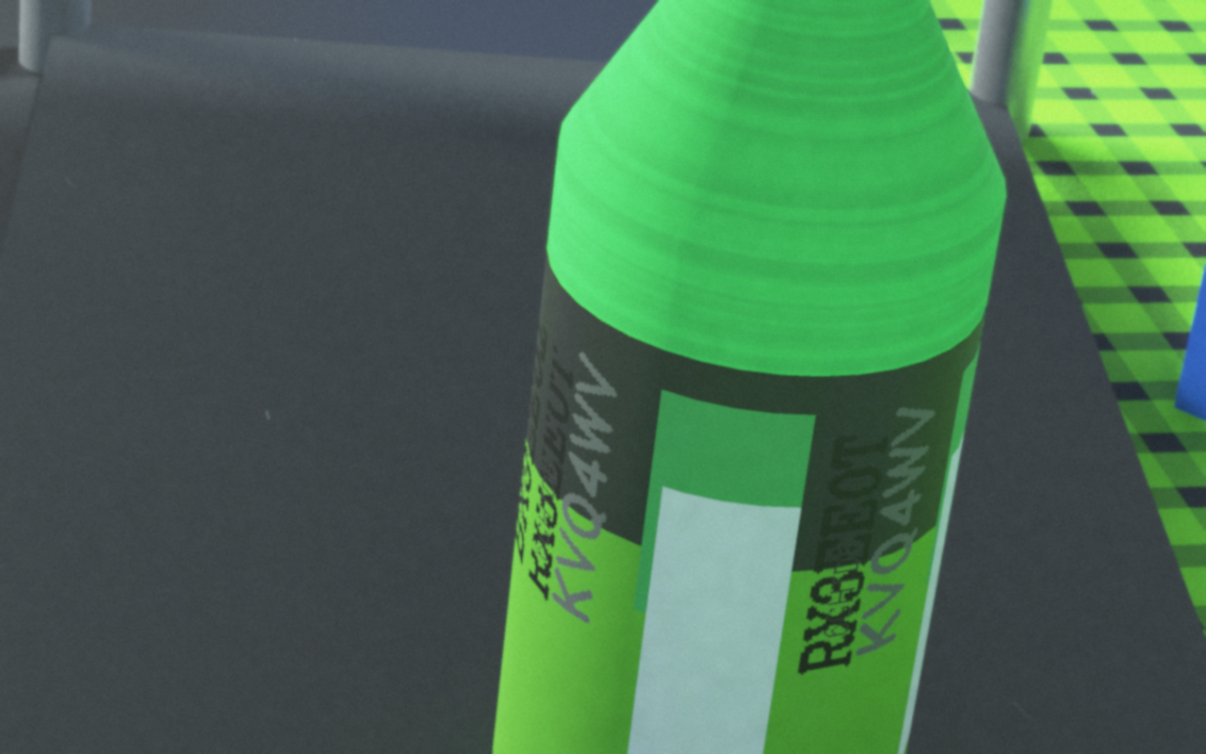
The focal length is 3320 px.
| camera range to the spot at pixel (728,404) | 475mm |
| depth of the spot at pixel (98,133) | 764mm |
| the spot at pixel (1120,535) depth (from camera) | 654mm |
